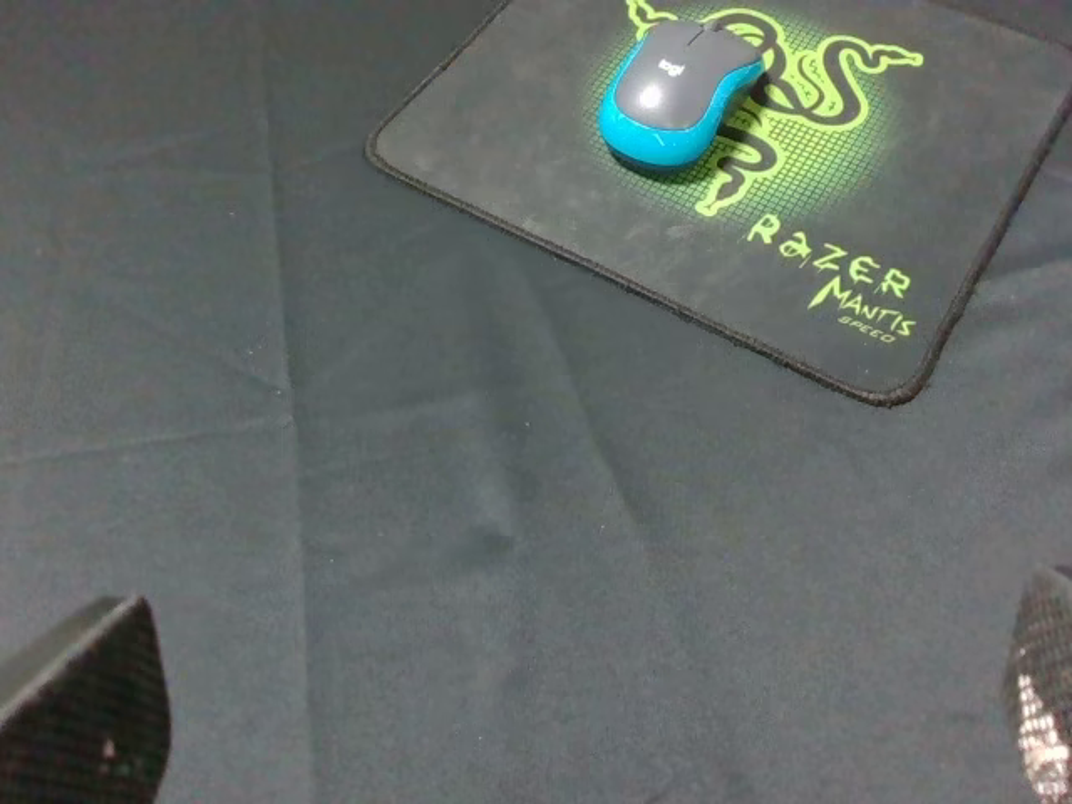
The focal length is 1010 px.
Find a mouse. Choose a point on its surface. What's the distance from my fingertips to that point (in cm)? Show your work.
Where the fingertips would meet: at (571, 654), depth ≈ 12.4 cm
Mouse: at (672, 92), depth ≈ 44.3 cm
Forward = object depth - fingertip depth = 44.3 - 12.4 = 31.9 cm
Right of the fingertips ≈ 5.2 cm
Down from the fingertips ≈ -16.6 cm
Distance = √(forward² + right² + down²) = √(31.9² + 5.2² + (-16.6)²) = 36.3 cm
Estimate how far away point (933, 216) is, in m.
0.453
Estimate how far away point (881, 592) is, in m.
0.359
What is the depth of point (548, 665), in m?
0.342
